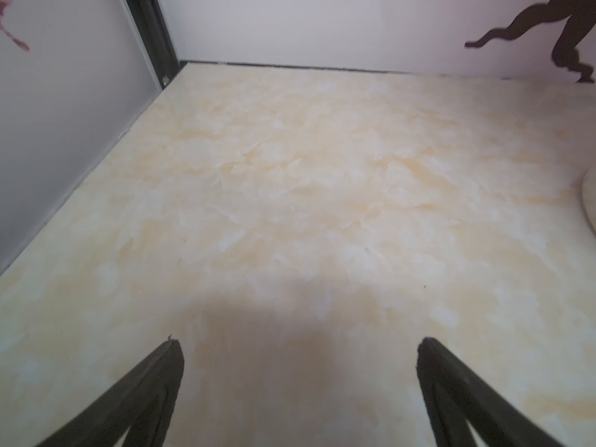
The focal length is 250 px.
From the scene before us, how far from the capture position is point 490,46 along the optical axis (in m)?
0.348

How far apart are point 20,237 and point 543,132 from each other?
546 millimetres

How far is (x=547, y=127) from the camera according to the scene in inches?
10.77

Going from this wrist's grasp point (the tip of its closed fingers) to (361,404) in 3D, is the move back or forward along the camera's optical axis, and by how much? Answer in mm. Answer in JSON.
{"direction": "forward", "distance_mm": 39}

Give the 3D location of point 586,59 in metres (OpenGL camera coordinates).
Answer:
(0.407, 0.216, -0.344)

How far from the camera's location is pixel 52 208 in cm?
26.5

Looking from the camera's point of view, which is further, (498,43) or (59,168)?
(498,43)

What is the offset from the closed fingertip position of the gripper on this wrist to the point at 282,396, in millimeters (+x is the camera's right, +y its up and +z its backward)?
(-7, -39, -41)

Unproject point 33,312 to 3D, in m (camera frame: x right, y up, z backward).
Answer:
(-0.170, -0.053, -0.162)

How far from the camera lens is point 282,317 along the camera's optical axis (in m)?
0.160

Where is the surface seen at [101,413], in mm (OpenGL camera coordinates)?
(-48, -43, -62)

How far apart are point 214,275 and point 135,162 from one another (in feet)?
0.495

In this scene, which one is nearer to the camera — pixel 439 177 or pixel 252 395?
pixel 252 395

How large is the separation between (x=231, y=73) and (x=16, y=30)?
210 millimetres

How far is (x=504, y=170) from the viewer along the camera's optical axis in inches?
9.24

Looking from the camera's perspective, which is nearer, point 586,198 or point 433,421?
point 433,421

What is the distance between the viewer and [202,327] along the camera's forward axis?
15.7 cm

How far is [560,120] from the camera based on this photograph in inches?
11.00

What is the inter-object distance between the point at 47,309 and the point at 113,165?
131mm

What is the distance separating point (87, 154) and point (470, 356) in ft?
1.356

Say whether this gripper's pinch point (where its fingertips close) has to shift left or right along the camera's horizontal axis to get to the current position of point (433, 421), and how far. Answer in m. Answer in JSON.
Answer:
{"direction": "right", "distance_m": 0.047}

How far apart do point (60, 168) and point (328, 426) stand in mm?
346

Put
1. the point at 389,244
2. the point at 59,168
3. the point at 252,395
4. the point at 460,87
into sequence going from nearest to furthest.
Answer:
1. the point at 252,395
2. the point at 389,244
3. the point at 59,168
4. the point at 460,87

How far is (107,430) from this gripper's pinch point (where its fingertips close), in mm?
56

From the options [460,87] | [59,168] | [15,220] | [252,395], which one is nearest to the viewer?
[252,395]

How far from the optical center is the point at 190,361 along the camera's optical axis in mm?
147

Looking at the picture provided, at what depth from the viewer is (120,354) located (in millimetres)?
149
